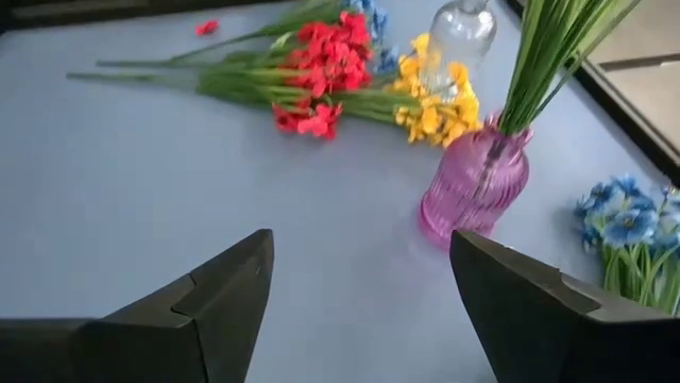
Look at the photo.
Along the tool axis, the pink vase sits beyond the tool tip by 122 mm.
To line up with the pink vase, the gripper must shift right.
